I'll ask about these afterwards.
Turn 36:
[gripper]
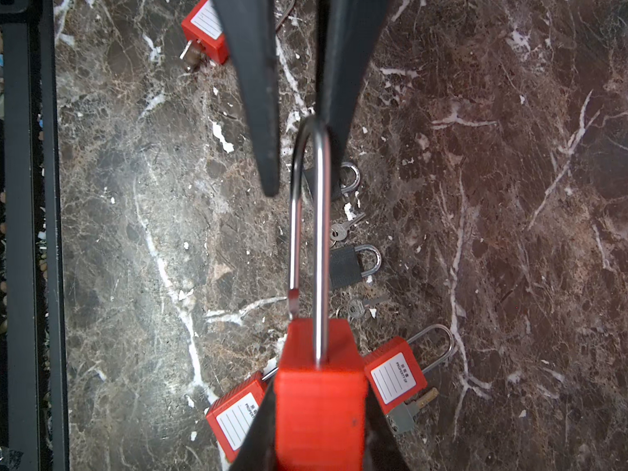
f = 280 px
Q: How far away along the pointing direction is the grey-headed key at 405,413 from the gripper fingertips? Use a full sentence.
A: Only counting the approach direction, the grey-headed key at 405,413 is forward of the fingertip plane by 8.9 cm.
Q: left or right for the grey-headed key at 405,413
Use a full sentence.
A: To reach the grey-headed key at 405,413, the hand has to go right.
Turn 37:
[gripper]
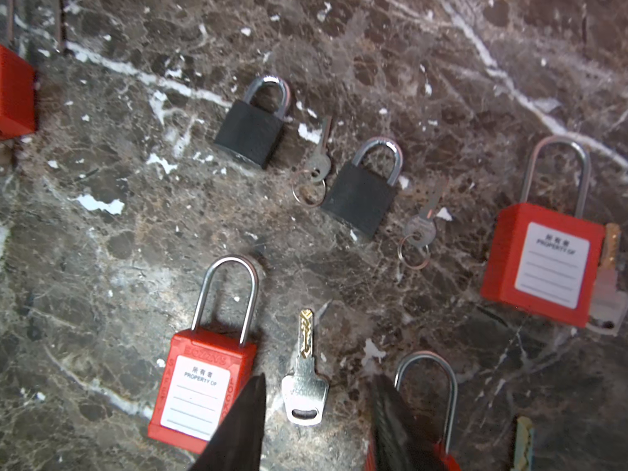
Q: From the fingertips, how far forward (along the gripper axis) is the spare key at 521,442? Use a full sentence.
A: The axial distance from the jaws to the spare key at 521,442 is 1.6 cm.
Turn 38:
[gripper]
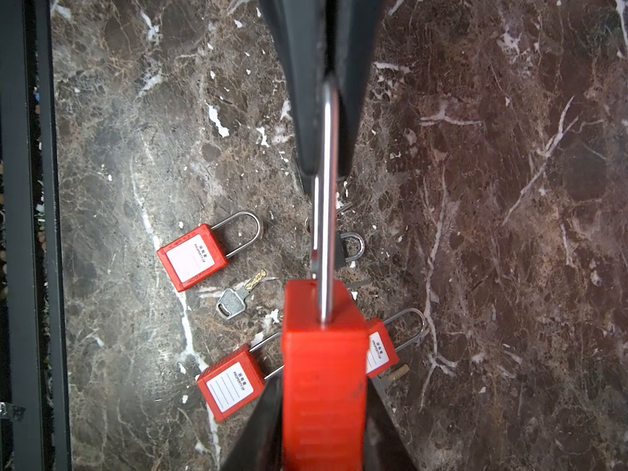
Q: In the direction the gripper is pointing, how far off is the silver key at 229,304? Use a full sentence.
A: In the gripper's forward direction, the gap from the tips to the silver key at 229,304 measures 14.0 cm.
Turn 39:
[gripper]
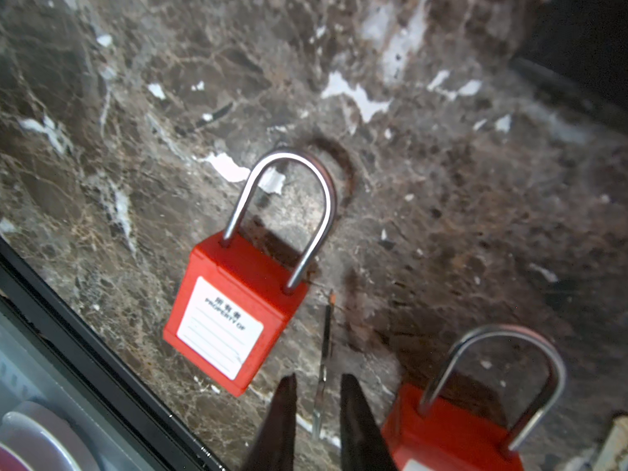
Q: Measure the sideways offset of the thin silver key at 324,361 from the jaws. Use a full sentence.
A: The arm's lateral step to align the jaws with the thin silver key at 324,361 is 0.5 cm right.
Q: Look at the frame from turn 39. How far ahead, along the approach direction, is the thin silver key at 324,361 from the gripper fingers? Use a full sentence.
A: The approach-axis offset between the TCP and the thin silver key at 324,361 is 1.6 cm.
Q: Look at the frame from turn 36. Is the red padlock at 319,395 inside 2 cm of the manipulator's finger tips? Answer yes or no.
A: no
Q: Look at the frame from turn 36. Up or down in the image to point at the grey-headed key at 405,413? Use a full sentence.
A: From the wrist cam's viewpoint, getting the tool on the grey-headed key at 405,413 means going down.
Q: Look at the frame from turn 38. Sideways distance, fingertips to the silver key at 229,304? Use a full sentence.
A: Compared with the fingertips, the silver key at 229,304 sits off to the side by 7.6 cm left.
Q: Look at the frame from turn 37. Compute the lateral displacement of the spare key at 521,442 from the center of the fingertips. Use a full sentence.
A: Centering the tool tip on the spare key at 521,442 calls for a sideways translation of 10.2 cm right.
